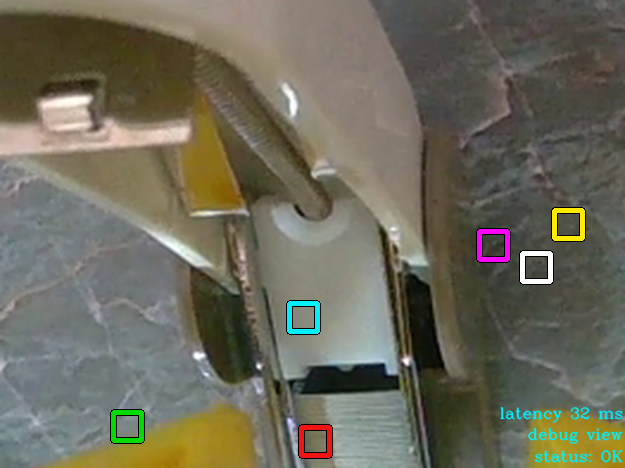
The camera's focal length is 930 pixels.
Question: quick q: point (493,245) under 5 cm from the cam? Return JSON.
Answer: {"estimate": false}

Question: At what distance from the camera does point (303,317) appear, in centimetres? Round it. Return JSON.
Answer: {"estimate_cm": 10}

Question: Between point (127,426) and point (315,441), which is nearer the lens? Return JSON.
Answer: {"estimate": "point (315,441)"}

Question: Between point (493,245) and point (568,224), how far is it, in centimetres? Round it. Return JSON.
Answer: {"estimate_cm": 1}

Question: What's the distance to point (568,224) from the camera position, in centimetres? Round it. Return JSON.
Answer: {"estimate_cm": 11}

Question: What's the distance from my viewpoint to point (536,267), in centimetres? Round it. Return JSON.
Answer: {"estimate_cm": 11}

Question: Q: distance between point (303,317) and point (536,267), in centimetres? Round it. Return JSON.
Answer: {"estimate_cm": 3}

